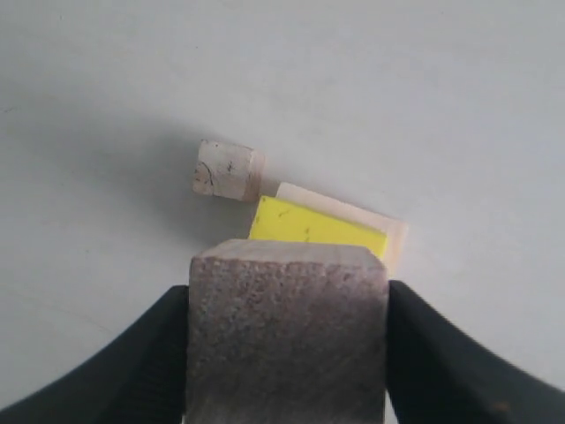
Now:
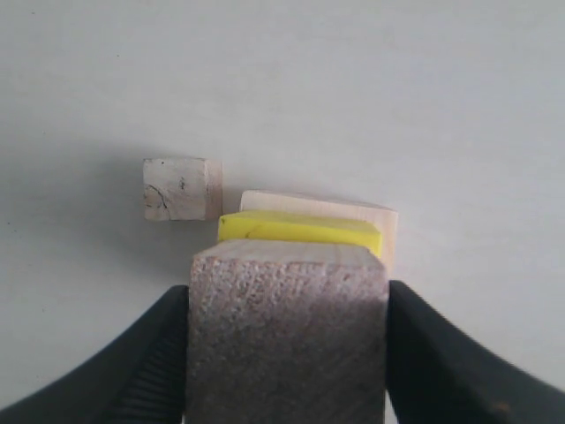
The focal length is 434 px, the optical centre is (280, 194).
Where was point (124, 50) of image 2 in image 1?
[201, 43]
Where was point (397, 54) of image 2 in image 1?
[439, 88]
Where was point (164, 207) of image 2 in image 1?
[210, 183]
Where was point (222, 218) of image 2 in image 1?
[263, 198]
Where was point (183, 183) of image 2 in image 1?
[230, 166]
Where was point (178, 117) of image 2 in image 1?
[236, 108]
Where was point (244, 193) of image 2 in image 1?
[282, 183]
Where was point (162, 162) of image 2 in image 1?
[217, 144]
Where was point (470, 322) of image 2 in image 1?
hidden
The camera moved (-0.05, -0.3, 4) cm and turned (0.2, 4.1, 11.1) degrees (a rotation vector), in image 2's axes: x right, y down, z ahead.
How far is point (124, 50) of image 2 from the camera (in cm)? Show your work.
In image 1: (201, 43)
Lens distortion: small
With the camera's turn undone = (201, 43) rotated by (-0.2, -4.1, -11.1) degrees = (141, 63)
Parallax in x = 141 - 124 = 17 px
Pixels from centre = 141 - 280 = -139 px
Depth = (focal length · move right - pixels from centre · move ahead) / parallax = (434 · (-0.05) - (-139) · 4) / 17 = (-21.7 - (-556)) / 17 = 534.3 / 17 = 31.4 cm
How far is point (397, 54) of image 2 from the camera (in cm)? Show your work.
In image 1: (439, 88)
Lens distortion: small
With the camera's turn undone = (439, 88) rotated by (-0.2, -4.1, -11.1) degrees = (382, 67)
Parallax in x = 382 - 397 = -15 px
Pixels from centre = 382 - 280 = 102 px
Depth = (focal length · move right - pixels from centre · move ahead) / parallax = (434 · (-0.05) - 102 · 4) / (-15) = (-21.7 - 408) / (-15) = -429.7 / (-15) = 28.6 cm
